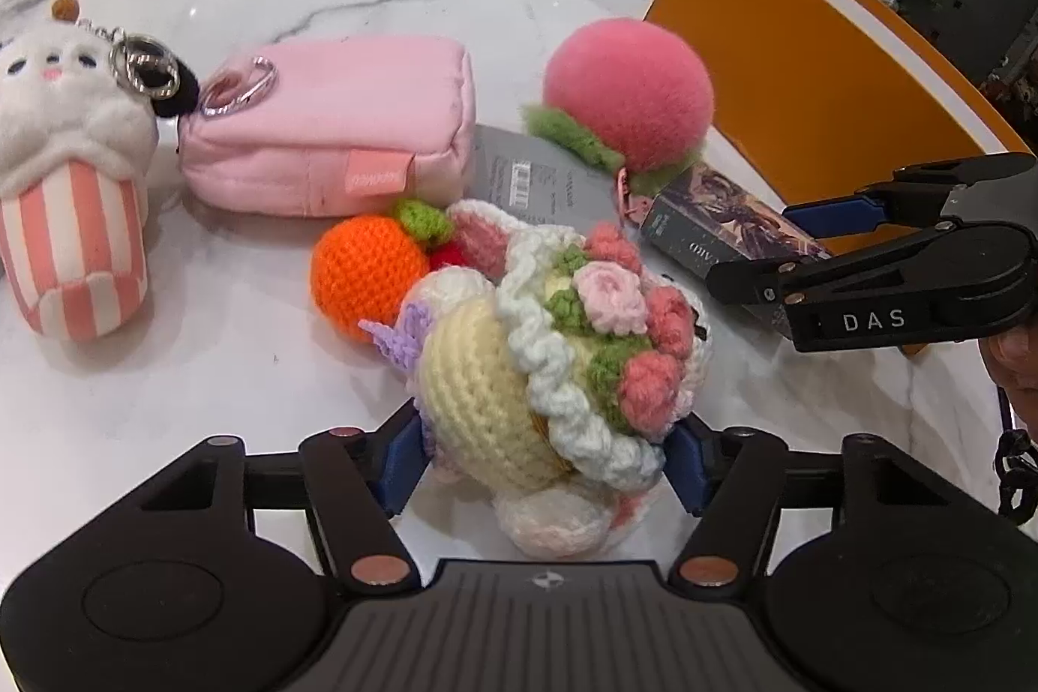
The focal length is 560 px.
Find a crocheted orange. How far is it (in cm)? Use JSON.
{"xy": [368, 273], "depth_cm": 16.4}
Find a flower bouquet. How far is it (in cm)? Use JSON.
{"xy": [544, 344], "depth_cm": 10.5}
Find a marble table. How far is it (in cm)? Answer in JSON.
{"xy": [132, 374], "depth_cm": 15.1}
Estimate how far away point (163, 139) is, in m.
0.211
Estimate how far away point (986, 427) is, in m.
0.277
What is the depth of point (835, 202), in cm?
24.6
